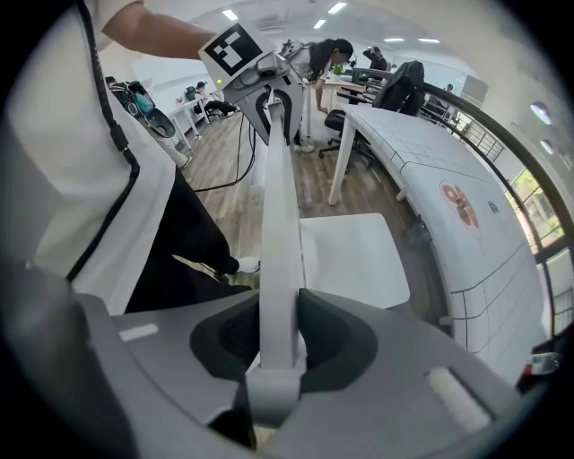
> Compared with the point at (308, 124), is the rail at (275, 206) closer to the camera?
yes
> What is the Euclidean distance between the point at (308, 124) and the point at (308, 215)?
around 1513 mm
> The point at (210, 206) vs the point at (202, 136), which is nearer the lens?
the point at (210, 206)
> quick check: the point at (308, 215) or the point at (289, 142) closer to cam?
the point at (289, 142)
> How far back from the lens is the point at (399, 166)?
around 279 mm
> How far into the scene is the point at (335, 155), counting from the camera?
around 1515 mm
